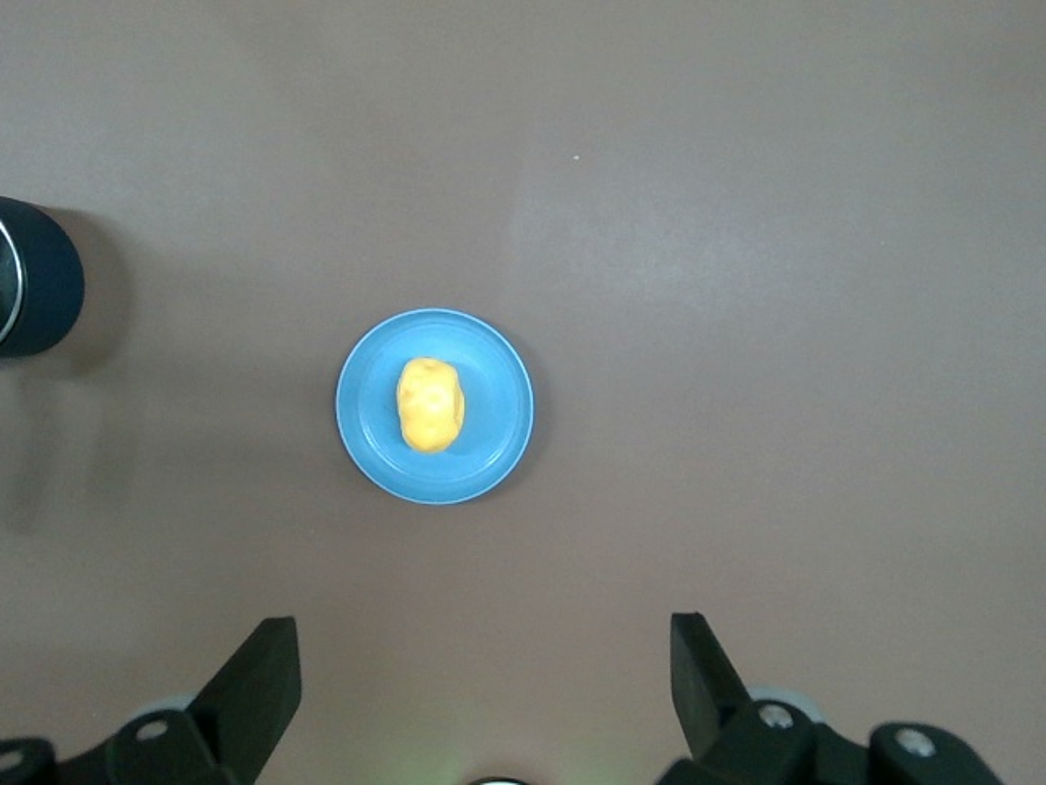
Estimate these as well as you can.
In the real world, how wide is the potato in centimeters? No need to be exact. 6
How much length does the potato have in centimeters? No need to be exact. 9
The potato @ (429, 404) to the plate @ (499, 411), how far in centimeters? No need to be exact. 8
